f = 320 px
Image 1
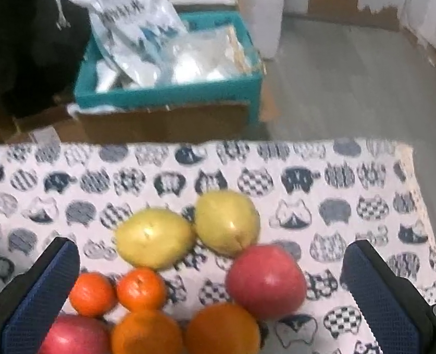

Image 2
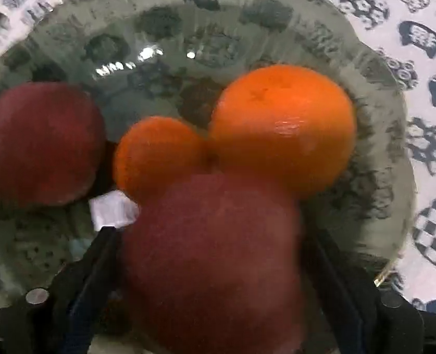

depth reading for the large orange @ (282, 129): 122mm.
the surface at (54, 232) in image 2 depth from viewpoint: 170mm.
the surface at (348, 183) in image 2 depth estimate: 159mm.
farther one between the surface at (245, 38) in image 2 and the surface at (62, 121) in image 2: The surface at (245, 38) in image 2.
